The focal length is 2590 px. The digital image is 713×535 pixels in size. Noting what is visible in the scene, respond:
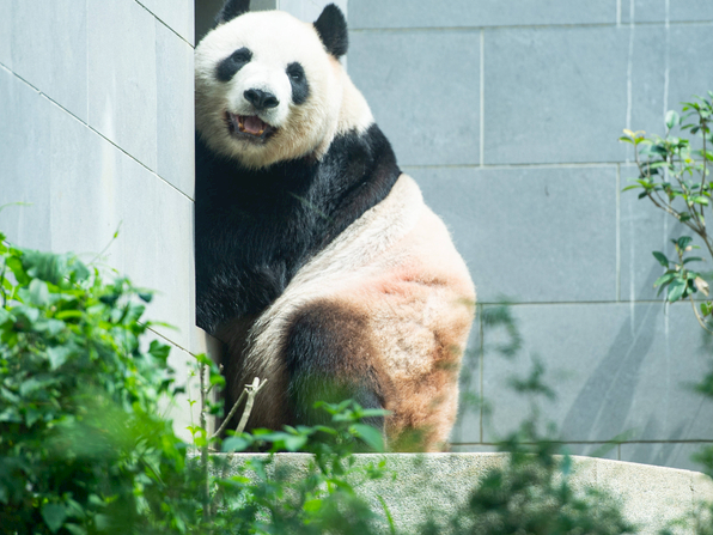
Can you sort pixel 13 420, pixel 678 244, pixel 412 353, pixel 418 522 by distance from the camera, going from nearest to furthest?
pixel 13 420, pixel 418 522, pixel 412 353, pixel 678 244

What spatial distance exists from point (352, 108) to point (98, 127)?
2.74 meters

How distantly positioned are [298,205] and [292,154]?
0.63 feet

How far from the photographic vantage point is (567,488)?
15.1 ft

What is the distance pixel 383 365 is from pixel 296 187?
3.57ft

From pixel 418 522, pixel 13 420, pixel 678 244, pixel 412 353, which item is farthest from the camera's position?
pixel 678 244

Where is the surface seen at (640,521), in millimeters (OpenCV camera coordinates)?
(833, 744, 7597)

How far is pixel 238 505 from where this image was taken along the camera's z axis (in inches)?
264

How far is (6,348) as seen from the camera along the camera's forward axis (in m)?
5.41

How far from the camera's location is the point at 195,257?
9593mm

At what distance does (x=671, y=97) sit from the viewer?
13.3 metres

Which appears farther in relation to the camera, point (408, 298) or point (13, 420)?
point (408, 298)

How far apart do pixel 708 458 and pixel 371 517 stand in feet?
2.78

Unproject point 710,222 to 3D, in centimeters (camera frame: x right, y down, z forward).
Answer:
(181, -23, 1323)

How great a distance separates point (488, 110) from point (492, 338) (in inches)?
46.6

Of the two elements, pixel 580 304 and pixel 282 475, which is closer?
pixel 282 475

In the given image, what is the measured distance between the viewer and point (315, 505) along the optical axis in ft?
18.5

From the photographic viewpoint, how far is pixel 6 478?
498cm

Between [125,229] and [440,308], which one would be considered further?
[440,308]

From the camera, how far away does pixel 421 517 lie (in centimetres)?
748

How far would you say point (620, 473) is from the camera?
7.80 meters

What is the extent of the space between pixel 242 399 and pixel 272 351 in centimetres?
20

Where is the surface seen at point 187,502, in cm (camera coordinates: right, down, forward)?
(-34, 47, 524)
